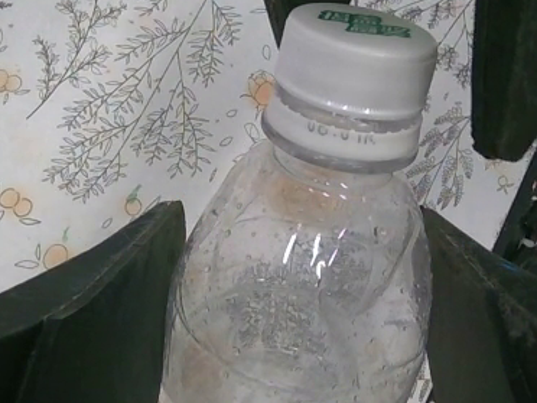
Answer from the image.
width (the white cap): 2.7 centimetres.
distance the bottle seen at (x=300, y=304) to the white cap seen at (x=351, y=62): 4.6 centimetres.
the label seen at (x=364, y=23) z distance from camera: 10.4 centimetres.
